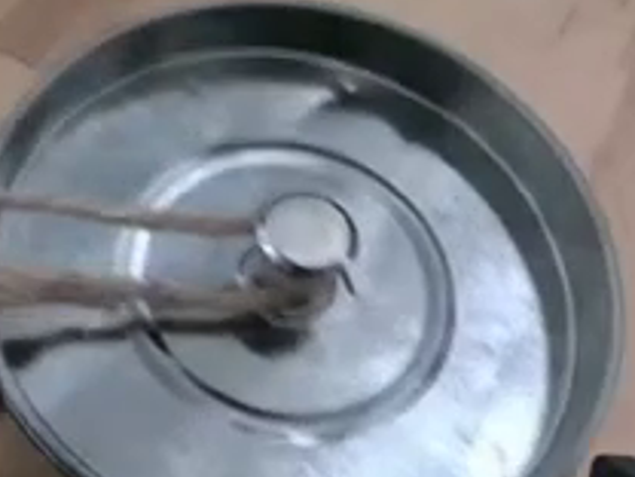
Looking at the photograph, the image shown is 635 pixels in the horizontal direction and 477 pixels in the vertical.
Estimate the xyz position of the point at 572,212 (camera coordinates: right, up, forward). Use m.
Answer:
(0.031, 0.003, 0.129)

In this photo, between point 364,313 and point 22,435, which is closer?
point 22,435

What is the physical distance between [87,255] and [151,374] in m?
0.016

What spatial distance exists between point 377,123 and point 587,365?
0.040 meters

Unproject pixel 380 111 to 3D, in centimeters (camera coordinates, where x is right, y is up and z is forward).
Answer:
(0.8, 1.6, 13.5)

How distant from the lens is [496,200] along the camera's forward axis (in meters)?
0.132

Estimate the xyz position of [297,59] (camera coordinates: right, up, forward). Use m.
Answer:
(-0.003, 0.024, 0.137)

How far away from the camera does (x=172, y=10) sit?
0.129 metres

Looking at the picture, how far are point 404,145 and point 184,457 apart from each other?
0.053 m

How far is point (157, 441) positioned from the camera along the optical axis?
4.00 inches

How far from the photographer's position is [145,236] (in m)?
0.114

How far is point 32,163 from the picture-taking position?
0.385 feet

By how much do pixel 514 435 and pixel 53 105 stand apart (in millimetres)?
67

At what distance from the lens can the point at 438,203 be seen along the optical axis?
0.424 feet

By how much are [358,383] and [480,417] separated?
0.048 feet

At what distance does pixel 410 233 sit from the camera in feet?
0.412

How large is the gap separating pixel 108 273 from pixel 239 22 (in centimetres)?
4.2

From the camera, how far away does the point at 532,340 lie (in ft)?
0.401

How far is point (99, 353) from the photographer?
106 millimetres

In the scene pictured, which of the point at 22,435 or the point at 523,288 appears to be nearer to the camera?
the point at 22,435
